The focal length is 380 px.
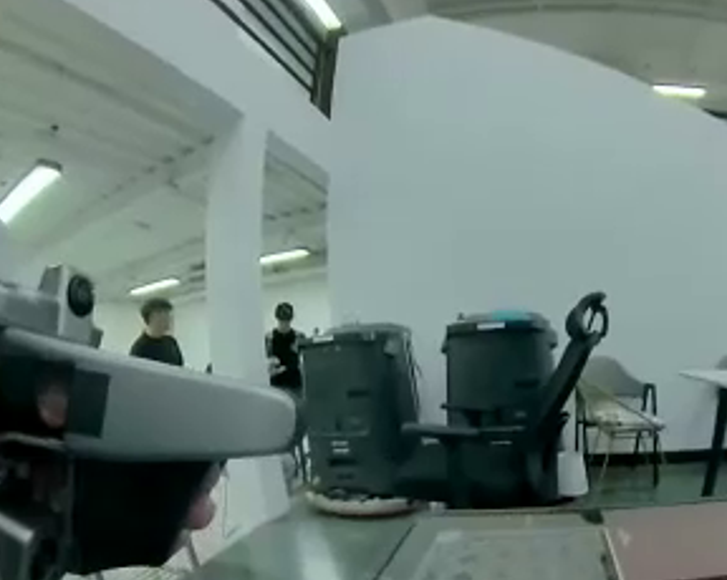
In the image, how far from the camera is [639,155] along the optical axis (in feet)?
7.09

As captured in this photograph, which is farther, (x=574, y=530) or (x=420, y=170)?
(x=420, y=170)

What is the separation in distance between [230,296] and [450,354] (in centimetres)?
122.6

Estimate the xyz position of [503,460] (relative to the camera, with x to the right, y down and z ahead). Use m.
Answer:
(0.506, 0.649, 1.305)

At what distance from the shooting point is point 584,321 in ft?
3.54

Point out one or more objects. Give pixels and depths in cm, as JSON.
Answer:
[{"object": "pink book", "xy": [725, 553], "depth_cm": 17.8}]

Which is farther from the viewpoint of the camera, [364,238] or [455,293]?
[364,238]

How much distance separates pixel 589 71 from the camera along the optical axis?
2.40 m

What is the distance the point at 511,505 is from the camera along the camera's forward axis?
1.00 m

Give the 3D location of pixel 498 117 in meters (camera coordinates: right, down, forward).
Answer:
(0.841, -1.253, 2.616)

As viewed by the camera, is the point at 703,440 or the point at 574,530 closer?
the point at 574,530

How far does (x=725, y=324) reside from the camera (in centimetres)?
173.0

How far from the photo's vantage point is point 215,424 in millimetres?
120

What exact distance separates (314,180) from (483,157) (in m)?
1.35

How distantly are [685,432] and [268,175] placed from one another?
3.75 meters

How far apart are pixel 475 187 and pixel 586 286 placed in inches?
39.55

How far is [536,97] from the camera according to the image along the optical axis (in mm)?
2527

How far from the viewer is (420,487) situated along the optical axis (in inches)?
45.23
